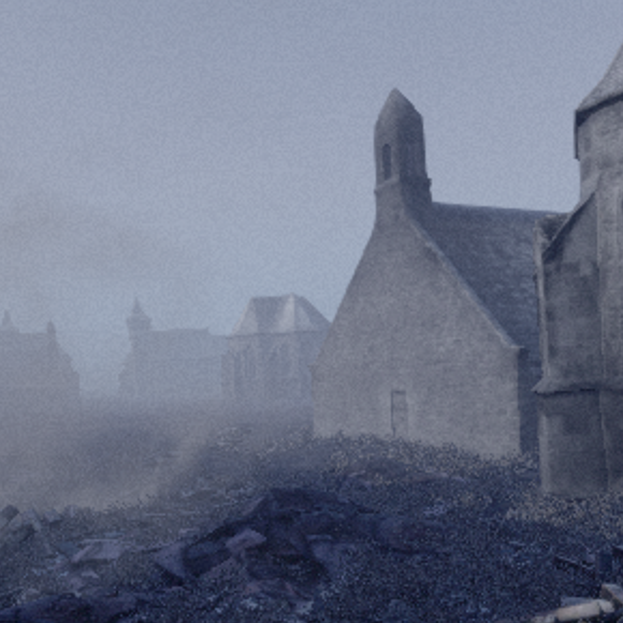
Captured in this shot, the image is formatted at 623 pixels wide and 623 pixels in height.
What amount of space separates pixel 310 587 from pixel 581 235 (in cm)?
832

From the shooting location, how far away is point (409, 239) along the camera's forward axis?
967 inches

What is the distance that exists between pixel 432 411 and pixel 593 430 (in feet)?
35.2

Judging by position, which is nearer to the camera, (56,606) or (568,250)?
(56,606)

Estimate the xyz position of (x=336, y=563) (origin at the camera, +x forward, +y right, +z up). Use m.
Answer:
(8.77, 0.34, -3.37)

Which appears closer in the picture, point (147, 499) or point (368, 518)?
point (368, 518)

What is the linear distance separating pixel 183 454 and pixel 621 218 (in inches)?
677

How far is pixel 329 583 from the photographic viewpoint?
8407 mm

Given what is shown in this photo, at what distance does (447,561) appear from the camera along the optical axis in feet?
28.2

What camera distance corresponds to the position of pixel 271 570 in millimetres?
9167

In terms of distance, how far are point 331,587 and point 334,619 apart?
1.05m

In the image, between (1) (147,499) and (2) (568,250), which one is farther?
(1) (147,499)

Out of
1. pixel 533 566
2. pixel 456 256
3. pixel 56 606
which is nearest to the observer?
pixel 56 606

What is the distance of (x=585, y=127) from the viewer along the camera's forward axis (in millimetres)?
13354

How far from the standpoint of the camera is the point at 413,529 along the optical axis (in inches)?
405

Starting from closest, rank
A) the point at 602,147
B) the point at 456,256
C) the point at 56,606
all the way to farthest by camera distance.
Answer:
the point at 56,606 → the point at 602,147 → the point at 456,256

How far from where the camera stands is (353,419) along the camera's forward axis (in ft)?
92.6

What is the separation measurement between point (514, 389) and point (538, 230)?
23.7 feet

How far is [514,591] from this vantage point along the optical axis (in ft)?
23.9

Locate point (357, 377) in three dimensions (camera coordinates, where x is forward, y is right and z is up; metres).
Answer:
(27.91, 1.95, -2.81)

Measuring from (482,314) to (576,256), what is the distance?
25.7 feet

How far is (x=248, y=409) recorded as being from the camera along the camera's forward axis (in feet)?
200

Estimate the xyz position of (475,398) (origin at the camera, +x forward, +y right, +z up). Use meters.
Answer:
(20.82, 5.11, -2.77)
